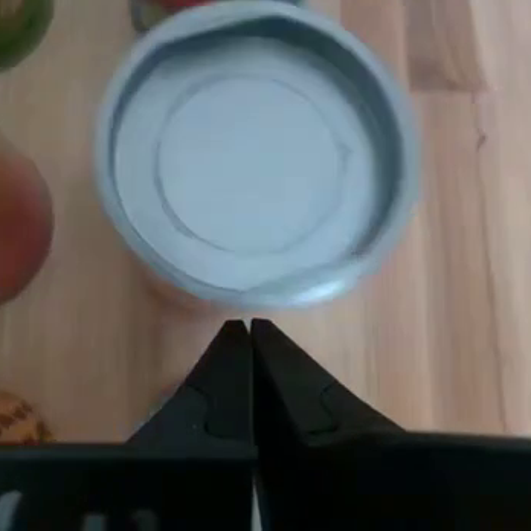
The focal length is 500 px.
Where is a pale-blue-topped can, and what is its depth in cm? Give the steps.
Location: (255, 151)
Endpoints: (118, 69), (395, 242)
Apparent size = sqrt((395 - 118)**2 + (242 - 69)**2) = 327 px
Real size ~ 6.5 cm
Depth = focal length * real size / apparent size = 500 * 6.5 / 327 = 9.9 cm
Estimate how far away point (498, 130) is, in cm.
23.9
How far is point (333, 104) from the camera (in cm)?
10.4
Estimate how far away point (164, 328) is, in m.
0.210
